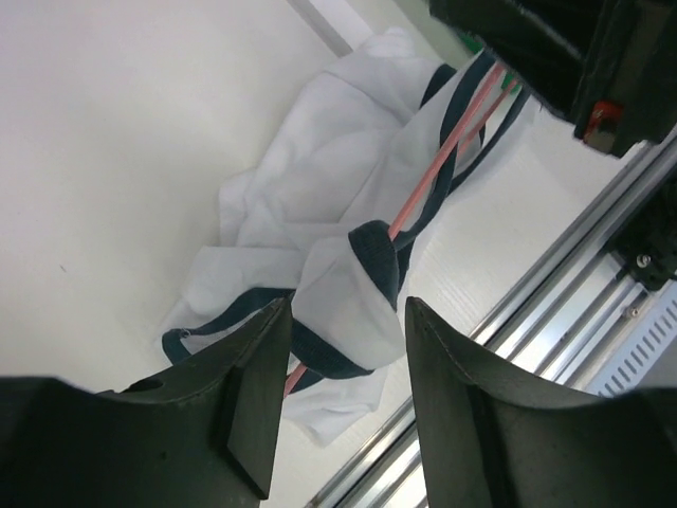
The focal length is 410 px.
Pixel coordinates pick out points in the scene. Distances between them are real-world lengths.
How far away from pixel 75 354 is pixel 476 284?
34.6cm

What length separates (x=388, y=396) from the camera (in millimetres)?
362

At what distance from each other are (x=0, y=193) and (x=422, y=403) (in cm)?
37.3

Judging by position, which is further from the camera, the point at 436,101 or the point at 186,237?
the point at 186,237

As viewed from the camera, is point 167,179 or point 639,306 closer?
point 167,179

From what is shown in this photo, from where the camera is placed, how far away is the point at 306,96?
33.9cm

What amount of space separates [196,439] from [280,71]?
375 mm

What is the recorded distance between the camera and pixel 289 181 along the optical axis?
0.291 metres

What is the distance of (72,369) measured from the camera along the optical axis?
31.9 centimetres

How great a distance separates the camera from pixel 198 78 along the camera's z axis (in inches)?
14.33

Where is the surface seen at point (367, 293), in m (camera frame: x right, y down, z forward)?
(0.010, 0.017, 0.176)

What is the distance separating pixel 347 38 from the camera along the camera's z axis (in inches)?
14.75

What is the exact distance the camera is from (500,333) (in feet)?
1.281

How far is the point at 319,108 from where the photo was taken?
33.7 cm

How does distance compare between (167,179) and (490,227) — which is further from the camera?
(490,227)

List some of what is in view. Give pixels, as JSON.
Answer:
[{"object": "salmon-pink hanger", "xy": [426, 177]}]

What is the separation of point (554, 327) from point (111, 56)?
47.4 cm

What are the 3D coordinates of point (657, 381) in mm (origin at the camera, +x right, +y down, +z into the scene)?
(314, 127, 409)
